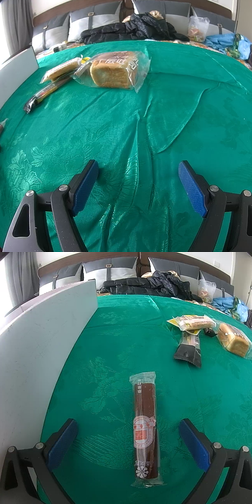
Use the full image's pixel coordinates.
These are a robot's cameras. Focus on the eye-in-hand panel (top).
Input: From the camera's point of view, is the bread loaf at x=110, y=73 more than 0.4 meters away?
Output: no
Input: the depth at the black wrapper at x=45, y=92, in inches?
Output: The camera is 8.3 inches from the black wrapper at x=45, y=92.
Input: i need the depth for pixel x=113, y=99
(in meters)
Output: Roughly 0.190 meters from the viewpoint.
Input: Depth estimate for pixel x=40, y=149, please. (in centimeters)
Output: Close to 13.9 centimeters.
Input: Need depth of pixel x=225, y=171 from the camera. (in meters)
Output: Its depth is about 0.100 meters.
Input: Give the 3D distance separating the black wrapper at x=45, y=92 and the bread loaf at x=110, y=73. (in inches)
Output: About 5.5 inches.
